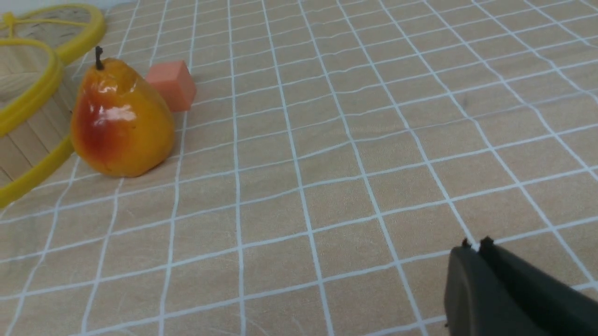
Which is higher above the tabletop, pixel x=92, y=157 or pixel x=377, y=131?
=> pixel x=92, y=157
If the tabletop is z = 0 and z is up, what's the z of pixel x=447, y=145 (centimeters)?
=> approx. 0.0cm
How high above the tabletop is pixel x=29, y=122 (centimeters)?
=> approx. 4.7cm
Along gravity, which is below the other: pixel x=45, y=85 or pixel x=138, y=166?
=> pixel x=138, y=166
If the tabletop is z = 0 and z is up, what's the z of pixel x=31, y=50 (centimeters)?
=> approx. 5.7cm
